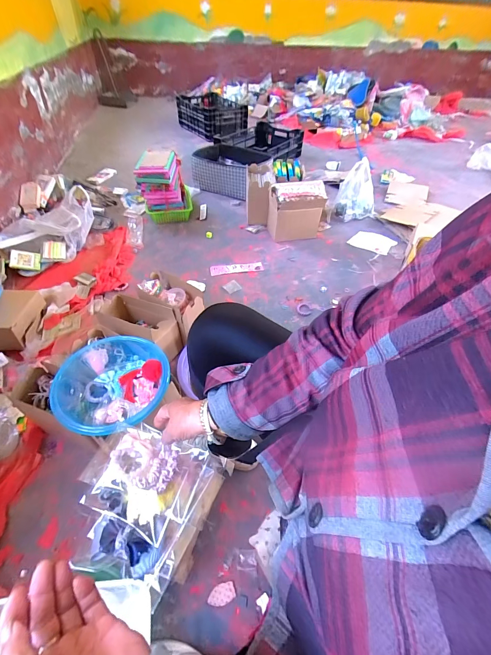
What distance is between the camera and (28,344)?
0.931 meters

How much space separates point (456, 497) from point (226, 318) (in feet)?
1.222

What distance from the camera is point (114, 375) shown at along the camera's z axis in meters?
0.674

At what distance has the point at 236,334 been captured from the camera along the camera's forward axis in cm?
46.9

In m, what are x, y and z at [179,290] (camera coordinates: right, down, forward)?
(-0.216, -0.122, 0.953)

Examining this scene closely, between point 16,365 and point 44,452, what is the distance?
0.300 meters

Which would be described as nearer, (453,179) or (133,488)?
(133,488)

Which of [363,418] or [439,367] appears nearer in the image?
[439,367]

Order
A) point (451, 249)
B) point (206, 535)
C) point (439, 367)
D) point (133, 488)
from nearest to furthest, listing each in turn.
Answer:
1. point (439, 367)
2. point (451, 249)
3. point (133, 488)
4. point (206, 535)

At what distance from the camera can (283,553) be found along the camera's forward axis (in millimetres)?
300

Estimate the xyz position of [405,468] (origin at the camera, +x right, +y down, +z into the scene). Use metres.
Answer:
(0.096, 0.084, 0.176)

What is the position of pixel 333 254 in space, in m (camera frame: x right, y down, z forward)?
(0.428, -0.357, 1.429)

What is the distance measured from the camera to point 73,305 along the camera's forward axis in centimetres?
110.8

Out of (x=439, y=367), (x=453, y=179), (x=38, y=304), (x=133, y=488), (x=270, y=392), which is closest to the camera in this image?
(x=439, y=367)

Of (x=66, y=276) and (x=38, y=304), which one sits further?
(x=66, y=276)

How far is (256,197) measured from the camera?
1.473 metres

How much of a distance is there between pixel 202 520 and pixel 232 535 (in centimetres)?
23.1

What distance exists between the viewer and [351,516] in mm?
192

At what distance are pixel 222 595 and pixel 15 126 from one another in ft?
7.618

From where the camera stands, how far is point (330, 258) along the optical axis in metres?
1.410

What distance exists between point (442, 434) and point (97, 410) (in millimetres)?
622

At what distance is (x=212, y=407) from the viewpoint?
0.376 m
